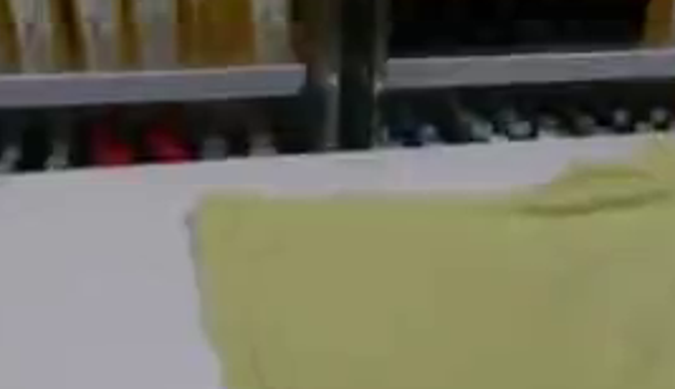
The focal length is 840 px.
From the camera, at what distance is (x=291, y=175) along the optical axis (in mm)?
613

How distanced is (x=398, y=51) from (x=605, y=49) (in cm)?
31.5

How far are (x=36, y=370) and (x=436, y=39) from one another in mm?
910

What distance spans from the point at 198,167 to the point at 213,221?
99 millimetres

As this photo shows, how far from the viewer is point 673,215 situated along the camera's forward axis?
0.569m

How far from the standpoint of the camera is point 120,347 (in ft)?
1.325

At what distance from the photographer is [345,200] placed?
0.569 metres

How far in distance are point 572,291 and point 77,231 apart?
0.300 metres

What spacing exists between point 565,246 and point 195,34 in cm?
71.5

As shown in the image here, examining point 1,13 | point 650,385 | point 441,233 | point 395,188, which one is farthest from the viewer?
point 1,13

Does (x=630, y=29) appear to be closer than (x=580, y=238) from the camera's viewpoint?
No

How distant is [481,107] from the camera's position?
143.5 centimetres

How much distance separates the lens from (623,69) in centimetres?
124.7

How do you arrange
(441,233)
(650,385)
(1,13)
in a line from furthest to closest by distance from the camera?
(1,13) → (441,233) → (650,385)

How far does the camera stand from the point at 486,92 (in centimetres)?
145.0

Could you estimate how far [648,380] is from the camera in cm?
38.8

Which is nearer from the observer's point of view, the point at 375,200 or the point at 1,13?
the point at 375,200

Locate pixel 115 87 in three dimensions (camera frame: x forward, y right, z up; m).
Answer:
(1.082, -0.280, 0.133)

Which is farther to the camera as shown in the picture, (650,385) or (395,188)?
(395,188)

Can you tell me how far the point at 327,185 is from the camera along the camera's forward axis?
595mm

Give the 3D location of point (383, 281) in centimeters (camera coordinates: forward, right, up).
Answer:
(47.1, 2.6, -5.0)

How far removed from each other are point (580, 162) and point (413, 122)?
759 mm

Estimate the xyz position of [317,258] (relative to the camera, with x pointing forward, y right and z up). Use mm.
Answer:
(494, -12, -39)
